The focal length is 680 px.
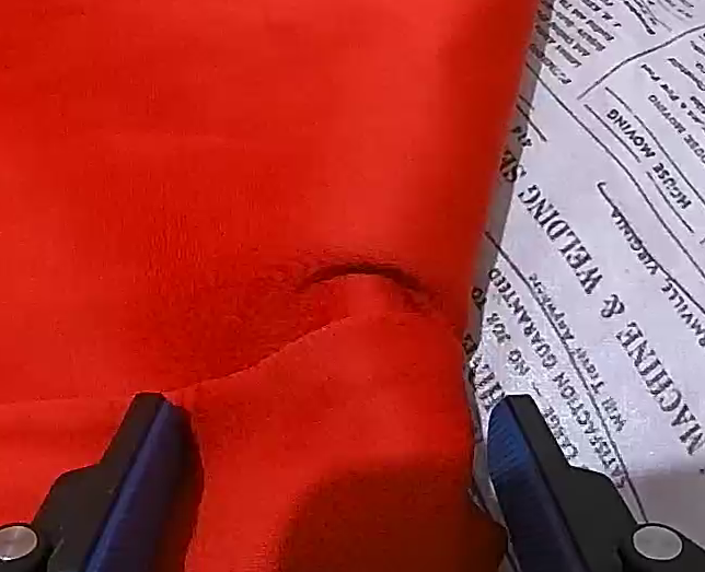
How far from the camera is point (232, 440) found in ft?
0.354

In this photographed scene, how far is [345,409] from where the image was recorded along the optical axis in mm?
106

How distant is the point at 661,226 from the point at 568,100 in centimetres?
3.9

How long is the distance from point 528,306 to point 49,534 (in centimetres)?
9.6

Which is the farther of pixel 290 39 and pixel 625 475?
pixel 290 39

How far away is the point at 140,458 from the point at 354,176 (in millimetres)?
65

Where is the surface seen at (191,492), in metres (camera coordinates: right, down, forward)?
(-0.026, 0.034, 0.104)

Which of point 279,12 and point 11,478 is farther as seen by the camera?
point 279,12

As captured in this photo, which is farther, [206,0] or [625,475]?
[206,0]

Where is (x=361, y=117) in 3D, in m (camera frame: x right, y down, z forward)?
(0.002, -0.034, 0.131)

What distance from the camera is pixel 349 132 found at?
130mm

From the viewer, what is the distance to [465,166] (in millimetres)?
129

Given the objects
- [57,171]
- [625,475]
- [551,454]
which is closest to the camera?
[551,454]

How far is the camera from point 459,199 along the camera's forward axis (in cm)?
12.6

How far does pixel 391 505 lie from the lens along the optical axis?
0.330 ft

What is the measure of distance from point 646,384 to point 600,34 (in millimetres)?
91

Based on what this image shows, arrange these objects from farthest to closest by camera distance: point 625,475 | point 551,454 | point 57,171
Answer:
point 57,171
point 625,475
point 551,454

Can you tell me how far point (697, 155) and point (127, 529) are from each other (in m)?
0.135

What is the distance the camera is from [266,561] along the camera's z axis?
97mm

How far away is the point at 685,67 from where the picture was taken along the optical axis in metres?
0.147

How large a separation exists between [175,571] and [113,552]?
0.024 metres

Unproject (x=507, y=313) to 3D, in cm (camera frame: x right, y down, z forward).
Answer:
(3.1, 0.6, 13.1)

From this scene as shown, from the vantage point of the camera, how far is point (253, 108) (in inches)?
5.44
